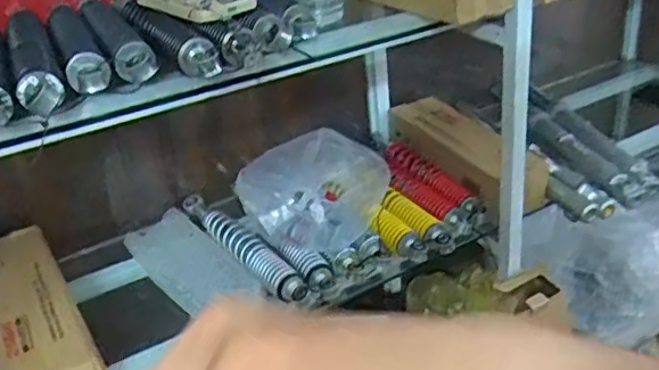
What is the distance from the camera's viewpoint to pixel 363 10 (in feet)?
3.21

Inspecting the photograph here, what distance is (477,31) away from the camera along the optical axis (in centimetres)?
87.4

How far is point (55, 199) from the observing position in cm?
103.4

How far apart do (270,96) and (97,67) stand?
505 millimetres

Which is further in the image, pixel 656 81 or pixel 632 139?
pixel 656 81

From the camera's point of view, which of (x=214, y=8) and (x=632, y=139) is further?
(x=632, y=139)

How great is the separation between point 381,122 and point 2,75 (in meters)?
0.68

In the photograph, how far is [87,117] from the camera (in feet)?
2.15

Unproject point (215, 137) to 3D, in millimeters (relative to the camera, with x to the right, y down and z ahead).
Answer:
(-204, -86, 1156)

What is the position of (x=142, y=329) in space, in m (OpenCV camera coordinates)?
(-0.296, 0.230, 1.039)

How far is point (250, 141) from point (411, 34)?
15.20 inches

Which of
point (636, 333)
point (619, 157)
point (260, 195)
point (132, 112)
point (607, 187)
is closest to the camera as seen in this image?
point (132, 112)

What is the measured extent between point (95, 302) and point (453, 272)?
2.406 ft

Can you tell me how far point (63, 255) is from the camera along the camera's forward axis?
1.05 meters

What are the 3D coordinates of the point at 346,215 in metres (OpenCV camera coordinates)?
(0.026, 0.046, 0.953)

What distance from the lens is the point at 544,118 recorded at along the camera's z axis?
114.3cm

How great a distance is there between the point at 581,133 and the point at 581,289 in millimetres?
357

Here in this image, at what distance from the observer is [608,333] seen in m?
1.29

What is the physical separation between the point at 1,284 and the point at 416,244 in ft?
1.82

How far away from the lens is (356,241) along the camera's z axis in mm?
967

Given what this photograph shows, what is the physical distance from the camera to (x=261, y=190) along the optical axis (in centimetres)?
90.5

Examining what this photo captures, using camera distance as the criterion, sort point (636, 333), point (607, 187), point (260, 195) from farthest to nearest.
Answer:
point (636, 333) > point (607, 187) > point (260, 195)

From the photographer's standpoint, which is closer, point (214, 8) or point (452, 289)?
point (214, 8)
